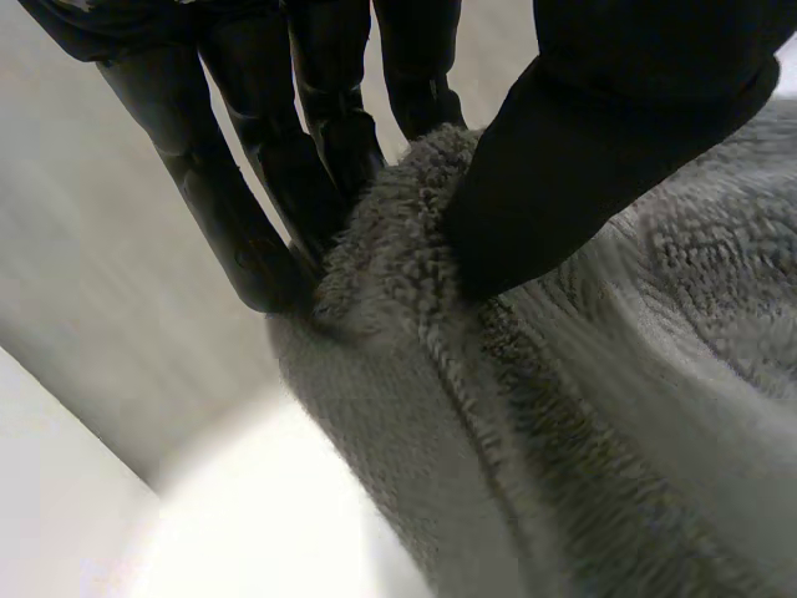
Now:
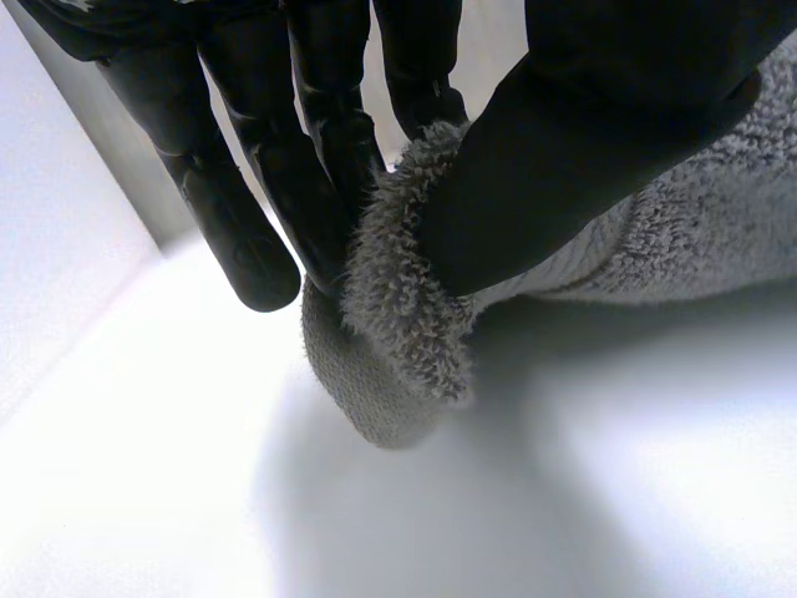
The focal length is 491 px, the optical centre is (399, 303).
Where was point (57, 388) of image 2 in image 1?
out of view
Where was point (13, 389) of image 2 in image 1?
out of view
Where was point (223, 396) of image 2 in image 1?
out of view
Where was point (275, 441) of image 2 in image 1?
out of view
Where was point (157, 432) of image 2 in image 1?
out of view
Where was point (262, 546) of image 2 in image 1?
out of view
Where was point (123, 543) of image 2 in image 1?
out of view
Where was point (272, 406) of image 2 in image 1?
out of view
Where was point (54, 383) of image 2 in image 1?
out of view
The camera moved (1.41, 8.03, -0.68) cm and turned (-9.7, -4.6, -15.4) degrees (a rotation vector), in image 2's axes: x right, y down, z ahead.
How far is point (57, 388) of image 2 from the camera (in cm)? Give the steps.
In image 1: out of view, so can't triangulate
Depth ≈ 36.2 cm
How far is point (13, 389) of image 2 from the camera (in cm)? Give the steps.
In image 1: out of view, so can't triangulate
Depth ≈ 34.2 cm
